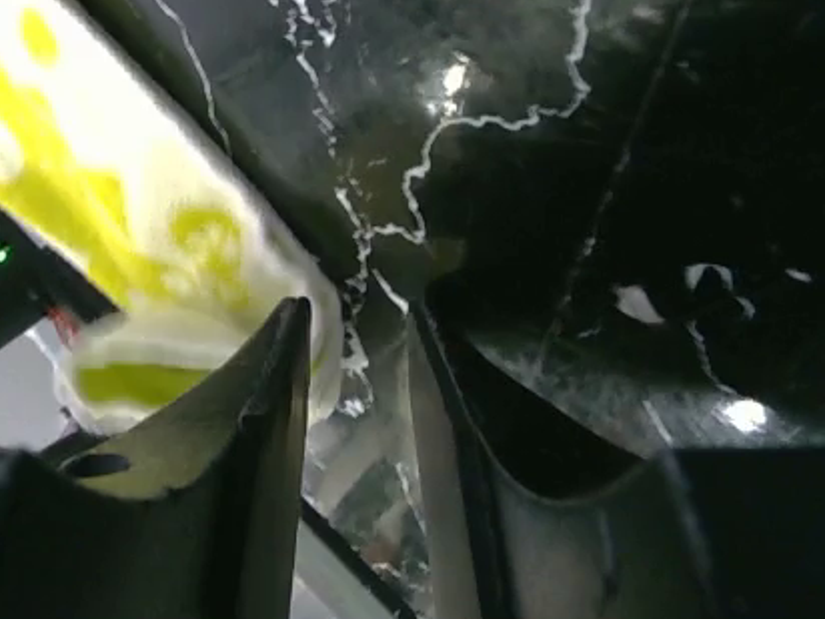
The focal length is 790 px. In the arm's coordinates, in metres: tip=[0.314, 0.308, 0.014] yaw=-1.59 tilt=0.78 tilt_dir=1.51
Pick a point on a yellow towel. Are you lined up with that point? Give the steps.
Yellow towel: pixel (15, 89)
Spot straight below the gripper: (390, 284)
Offset right in the picture ≈ -0.116 m
Offset up in the picture ≈ -0.006 m (measured in the arm's xy plane; from this camera angle, the point appears above the landing spot)
Picture right, in the arm's axes = (cos(yaw), sin(yaw)) = (cos(-1.59), sin(-1.59)) = (-0.019, -1.000)
Picture up, in the arm's axes = (-sin(yaw), cos(yaw)) = (1.000, -0.019)
Move = offset right * picture right + offset up * picture up = -0.116 * (-0.019, -1.000) + (-0.006) * (1.000, -0.019) = (-0.004, 0.116) m
New position = tip + move = (0.314, 0.308) + (-0.004, 0.116) = (0.310, 0.424) m
Distance to move = sqrt((-0.004)^2 + 0.116^2) = 0.116 m
Lined up (within 0.02 m)? 0.116 >= 0.02, so no
